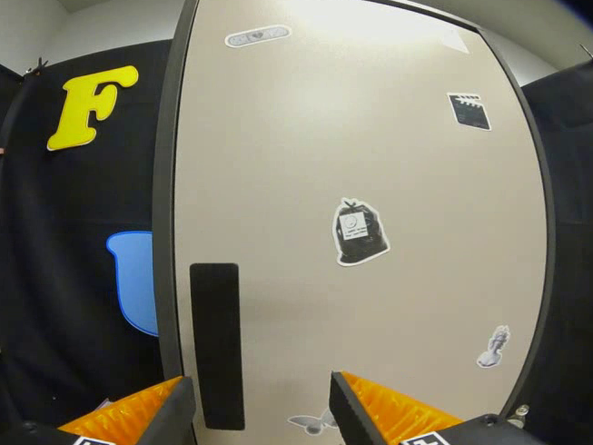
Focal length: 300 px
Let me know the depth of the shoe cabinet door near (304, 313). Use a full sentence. The shoe cabinet door near (304, 313) appears at a camera distance of 0.197 m.
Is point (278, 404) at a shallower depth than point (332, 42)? Yes.
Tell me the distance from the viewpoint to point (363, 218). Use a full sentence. The estimated depth of point (363, 218) from the camera is 0.206 m.
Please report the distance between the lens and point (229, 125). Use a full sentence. Measured from the camera, point (229, 125) is 0.204 m away.
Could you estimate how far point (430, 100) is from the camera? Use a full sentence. The estimated depth of point (430, 100) from the camera is 0.220 m.
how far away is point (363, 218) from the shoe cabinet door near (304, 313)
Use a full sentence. In the real scene, the shoe cabinet door near (304, 313) and point (363, 218) are separated by 0.087 m, point to point.
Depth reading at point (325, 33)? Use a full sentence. From the lens, point (325, 33) is about 0.220 m away.
